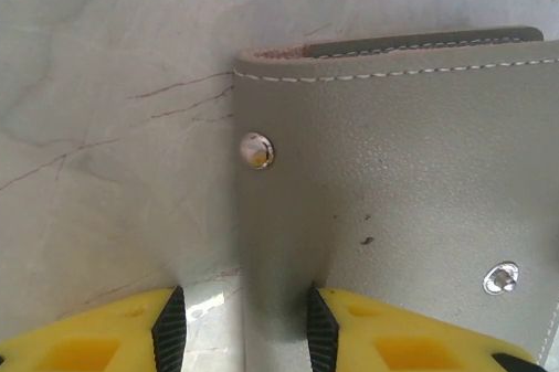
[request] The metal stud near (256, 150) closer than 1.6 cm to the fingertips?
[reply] no
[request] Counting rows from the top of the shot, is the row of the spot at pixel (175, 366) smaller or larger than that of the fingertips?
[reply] larger
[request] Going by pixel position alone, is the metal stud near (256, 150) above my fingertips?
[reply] yes
